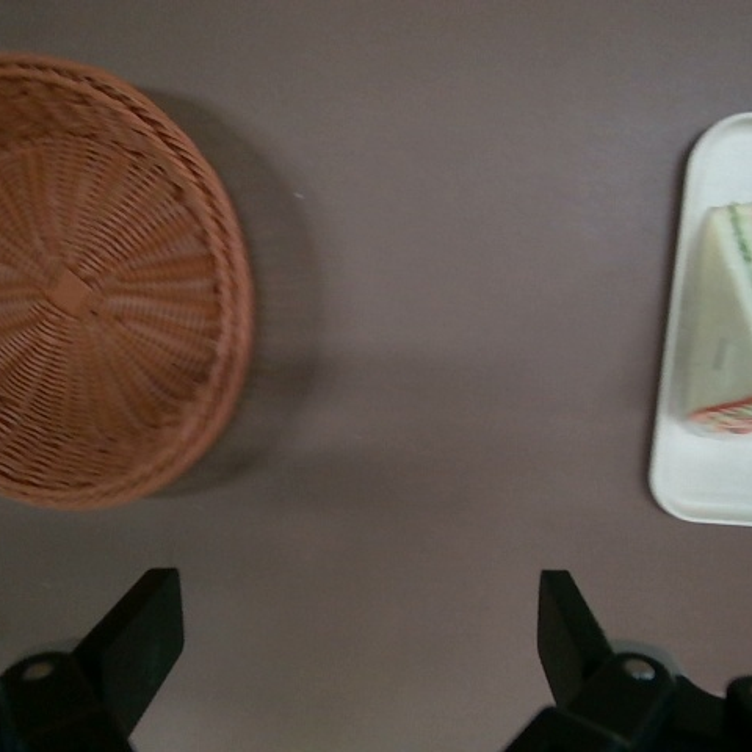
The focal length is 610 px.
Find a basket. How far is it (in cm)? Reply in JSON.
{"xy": [80, 282], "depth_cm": 42.9}
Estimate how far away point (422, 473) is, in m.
0.447
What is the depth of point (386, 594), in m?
0.471
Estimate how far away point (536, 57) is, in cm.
38.1
